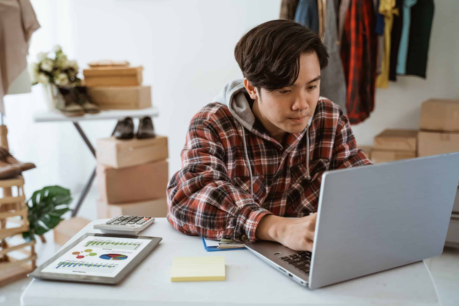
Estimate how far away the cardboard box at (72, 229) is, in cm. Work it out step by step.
Edges: (55, 243), (85, 218)
Real span across the view: about 22.1 cm
Span in pixels = sqrt((85 - 55)^2 + (243 - 218)^2) = 39 px
Focal length: about 430 px
Depth = focal length * real span / span in pixels = 430 * 22.1 / 39 = 243.7 cm
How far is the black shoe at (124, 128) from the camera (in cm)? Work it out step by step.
Edges: (125, 117), (124, 139)
Real span across the view: about 12.6 cm
Span in pixels = sqrt((125 - 124)^2 + (139 - 117)^2) = 22 px
Depth = focal length * real span / span in pixels = 430 * 12.6 / 22 = 246.3 cm
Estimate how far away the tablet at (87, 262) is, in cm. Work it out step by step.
Edges: (29, 275), (161, 238)
Real span across the view: about 26.1 cm
Span in pixels = sqrt((161 - 29)^2 + (275 - 238)^2) = 137 px
Depth = focal length * real span / span in pixels = 430 * 26.1 / 137 = 81.9 cm
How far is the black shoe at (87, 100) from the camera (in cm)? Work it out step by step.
Edges: (77, 86), (94, 113)
Real span across the view: about 19.1 cm
Span in pixels = sqrt((94 - 77)^2 + (113 - 86)^2) = 32 px
Depth = focal length * real span / span in pixels = 430 * 19.1 / 32 = 256.7 cm
